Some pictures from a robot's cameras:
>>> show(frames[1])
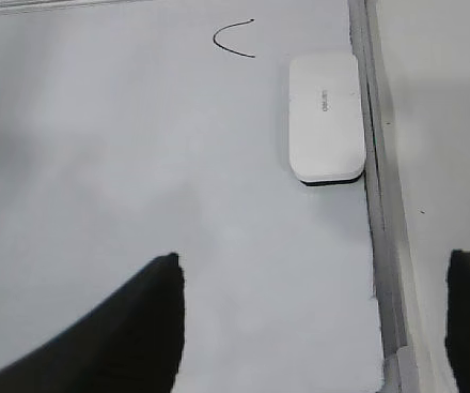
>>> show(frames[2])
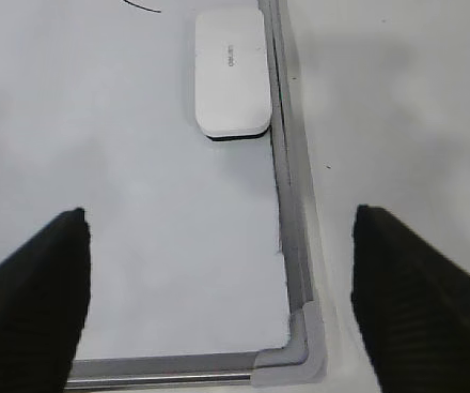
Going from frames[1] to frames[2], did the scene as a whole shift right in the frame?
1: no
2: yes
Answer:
1
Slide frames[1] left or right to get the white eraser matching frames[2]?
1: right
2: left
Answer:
2
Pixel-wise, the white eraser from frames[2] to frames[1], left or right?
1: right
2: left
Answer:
1
